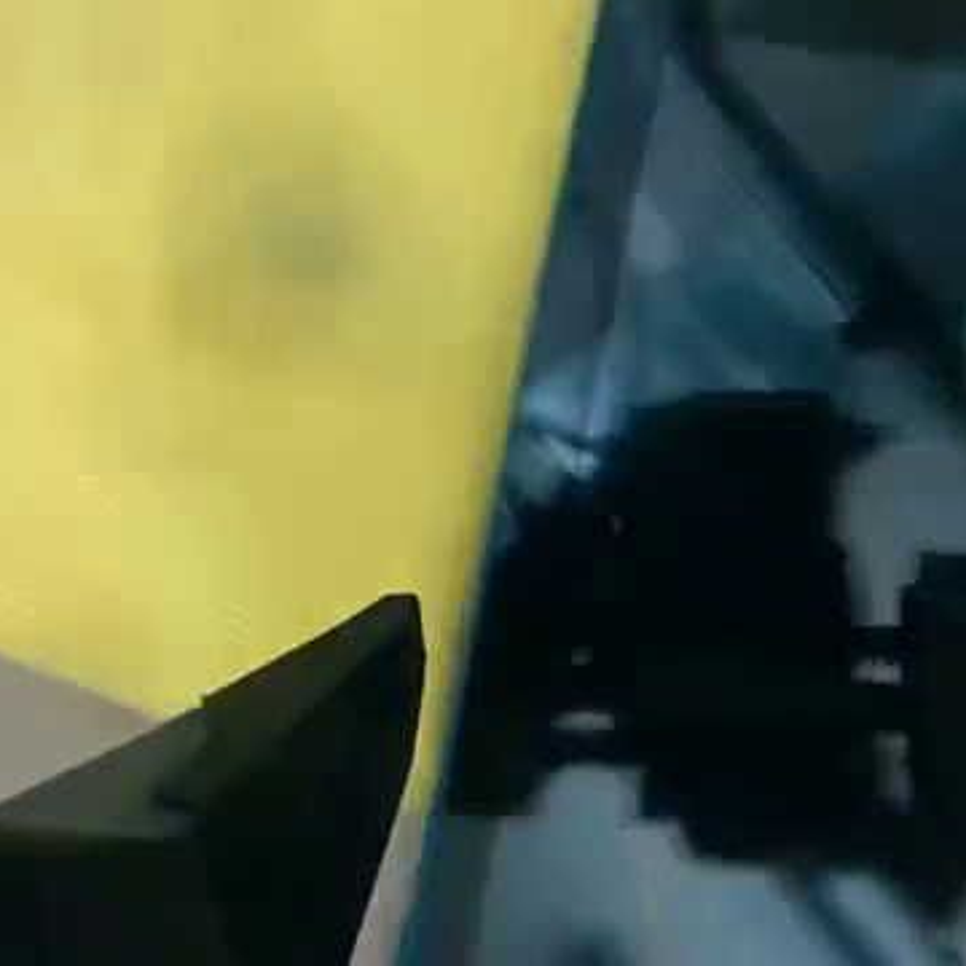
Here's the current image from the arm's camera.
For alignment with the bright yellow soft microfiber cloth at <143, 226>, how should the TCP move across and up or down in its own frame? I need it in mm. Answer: The gripper should go 85 millimeters left and 48 millimeters up.
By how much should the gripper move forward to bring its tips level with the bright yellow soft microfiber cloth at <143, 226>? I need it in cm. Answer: 5 centimeters in the pointing direction.
